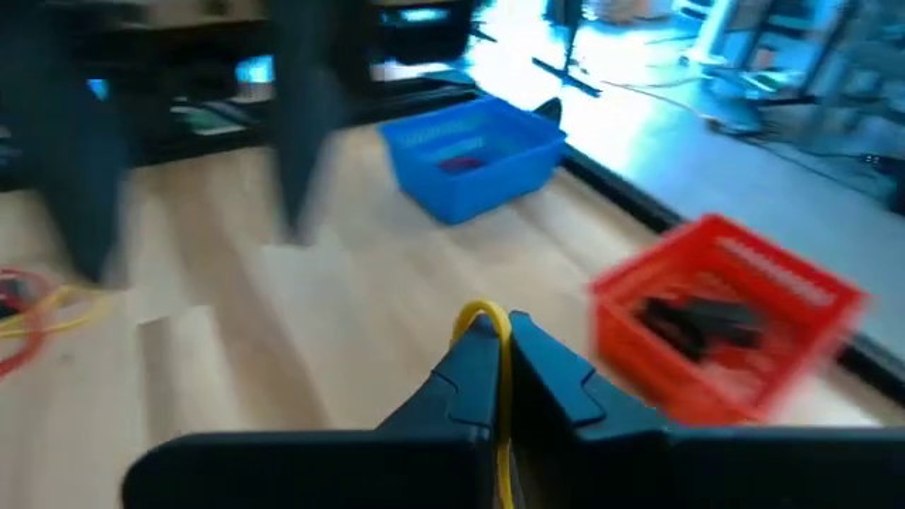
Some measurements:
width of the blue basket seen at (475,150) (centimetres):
16.4
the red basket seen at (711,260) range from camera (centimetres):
35.5
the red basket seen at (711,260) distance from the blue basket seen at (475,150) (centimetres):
26.3
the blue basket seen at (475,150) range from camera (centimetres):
50.6
